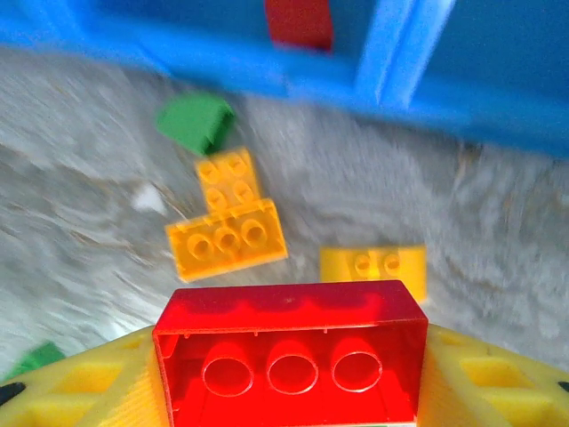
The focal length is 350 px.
The yellow lego located at (404, 262) lies to the gripper's right.
The left/right displacement of the blue bin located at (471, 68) relative to the tool tip is 106 mm right.
To be level with the yellow lego located at (404, 262), the gripper must still advance 92 mm.
To line the gripper up with the red lego located at (323, 353), it needs to move 8 mm right.
